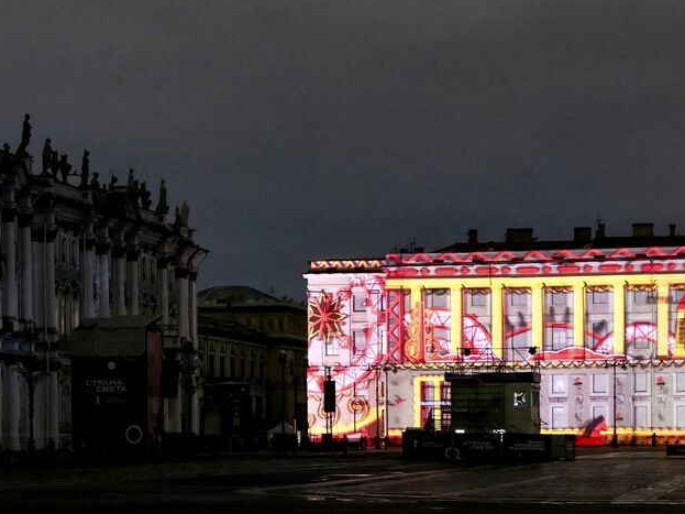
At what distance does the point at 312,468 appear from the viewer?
77.2 m

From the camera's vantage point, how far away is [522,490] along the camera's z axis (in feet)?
159

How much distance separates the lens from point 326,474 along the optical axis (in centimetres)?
6610

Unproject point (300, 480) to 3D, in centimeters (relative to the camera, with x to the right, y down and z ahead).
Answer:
(-128, 683, 5878)

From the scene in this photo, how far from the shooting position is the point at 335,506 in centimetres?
3890

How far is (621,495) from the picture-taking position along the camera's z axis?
44530 mm

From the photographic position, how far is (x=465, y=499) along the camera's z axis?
140 ft

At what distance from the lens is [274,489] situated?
49.9 meters

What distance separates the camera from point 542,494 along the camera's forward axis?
45053mm

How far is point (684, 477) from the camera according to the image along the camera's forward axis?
200 feet
